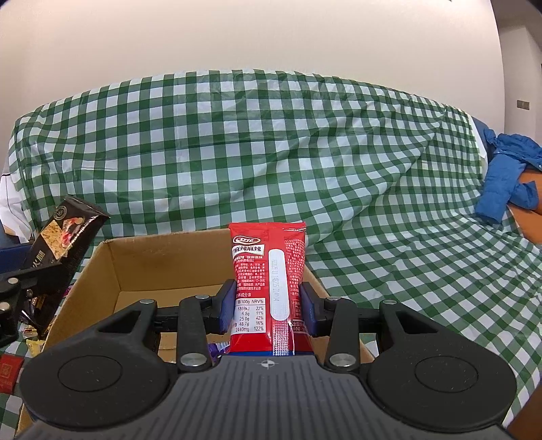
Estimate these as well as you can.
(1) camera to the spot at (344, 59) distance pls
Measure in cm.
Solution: approximately 72.7 centimetres
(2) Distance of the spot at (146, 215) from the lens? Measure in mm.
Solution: approximately 550 millimetres
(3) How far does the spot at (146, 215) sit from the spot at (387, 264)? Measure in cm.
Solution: approximately 56.8 centimetres
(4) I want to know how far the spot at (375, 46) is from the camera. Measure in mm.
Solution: approximately 732 millimetres
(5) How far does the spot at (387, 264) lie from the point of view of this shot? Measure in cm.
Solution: approximately 52.6 centimetres
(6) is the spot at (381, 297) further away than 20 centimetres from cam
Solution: yes
